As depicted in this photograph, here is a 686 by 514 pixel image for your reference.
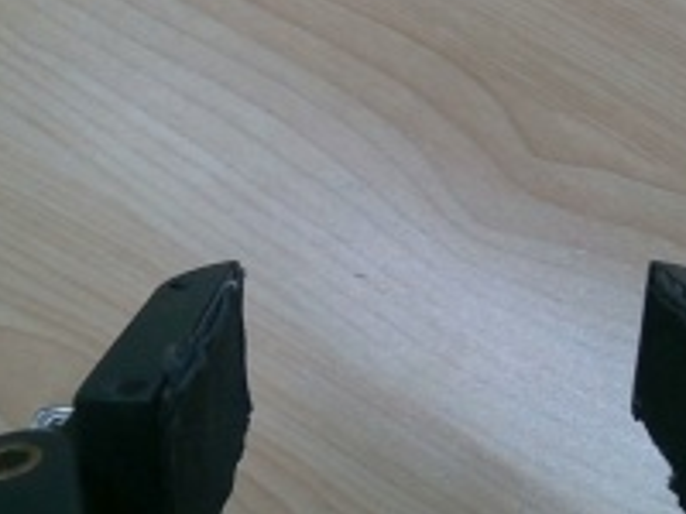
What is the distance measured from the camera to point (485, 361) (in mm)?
178

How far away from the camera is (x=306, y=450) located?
17.4 centimetres

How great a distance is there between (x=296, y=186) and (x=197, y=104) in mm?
38

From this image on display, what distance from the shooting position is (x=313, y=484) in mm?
172

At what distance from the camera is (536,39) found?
20.7 cm

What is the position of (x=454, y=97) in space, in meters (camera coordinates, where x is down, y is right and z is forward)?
(-0.043, 0.031, 0.203)

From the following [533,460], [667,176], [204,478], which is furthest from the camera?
[667,176]

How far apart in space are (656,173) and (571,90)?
3.2 centimetres

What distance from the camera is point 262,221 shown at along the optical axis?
7.68 inches

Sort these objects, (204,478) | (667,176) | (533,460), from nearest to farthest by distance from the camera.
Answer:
(204,478) → (533,460) → (667,176)

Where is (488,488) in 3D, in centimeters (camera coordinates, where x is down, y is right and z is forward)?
(5.3, 3.4, 16.8)

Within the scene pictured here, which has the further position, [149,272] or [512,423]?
[149,272]

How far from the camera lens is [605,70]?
0.664 ft

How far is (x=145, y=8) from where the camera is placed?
0.221m

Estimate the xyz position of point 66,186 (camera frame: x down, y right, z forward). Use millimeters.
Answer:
(-19, -73, 203)

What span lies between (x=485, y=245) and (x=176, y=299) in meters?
0.112

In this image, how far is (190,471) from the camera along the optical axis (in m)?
0.076

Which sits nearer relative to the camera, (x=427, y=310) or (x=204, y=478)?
(x=204, y=478)

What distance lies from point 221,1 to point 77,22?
42mm

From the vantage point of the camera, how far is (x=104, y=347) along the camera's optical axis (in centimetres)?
18.7

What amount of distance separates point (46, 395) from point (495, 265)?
11.5cm

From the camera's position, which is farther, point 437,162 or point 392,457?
point 437,162

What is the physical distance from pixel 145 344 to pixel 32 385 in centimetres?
12.1
